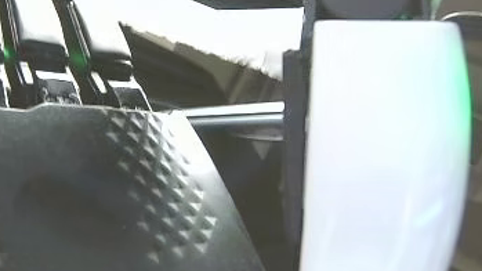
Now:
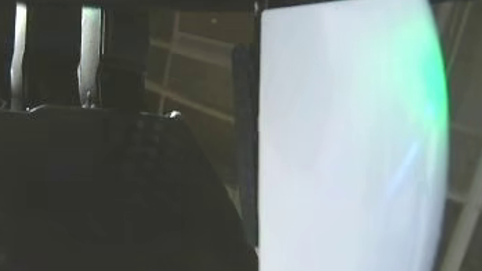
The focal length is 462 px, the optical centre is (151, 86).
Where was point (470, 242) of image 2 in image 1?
out of view
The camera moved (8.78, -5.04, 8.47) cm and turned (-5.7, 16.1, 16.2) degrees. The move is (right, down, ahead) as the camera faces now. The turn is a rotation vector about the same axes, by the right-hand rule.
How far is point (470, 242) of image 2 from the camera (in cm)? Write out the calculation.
Same point in image 1: out of view, so can't triangulate
Depth ~ 196.2 cm
